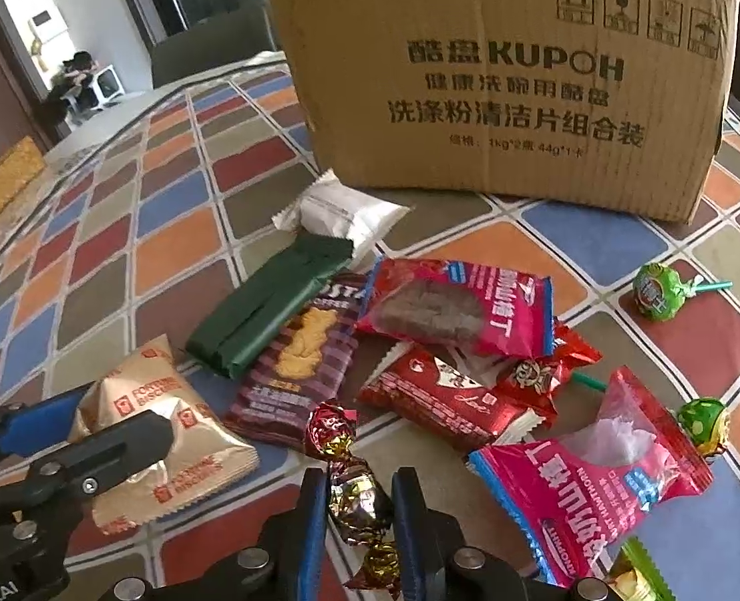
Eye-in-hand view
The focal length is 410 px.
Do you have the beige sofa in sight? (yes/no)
no

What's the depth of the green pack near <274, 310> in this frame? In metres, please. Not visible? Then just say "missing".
0.174

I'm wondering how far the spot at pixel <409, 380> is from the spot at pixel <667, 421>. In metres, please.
0.092

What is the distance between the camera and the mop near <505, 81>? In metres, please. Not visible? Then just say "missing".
missing

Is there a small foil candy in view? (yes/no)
yes

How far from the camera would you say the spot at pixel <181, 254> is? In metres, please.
0.253

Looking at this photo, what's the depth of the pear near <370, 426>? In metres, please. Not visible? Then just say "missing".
missing

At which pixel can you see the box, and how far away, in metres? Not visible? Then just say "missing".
<501, 77>, 0.170m

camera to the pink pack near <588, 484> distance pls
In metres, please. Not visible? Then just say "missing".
0.094

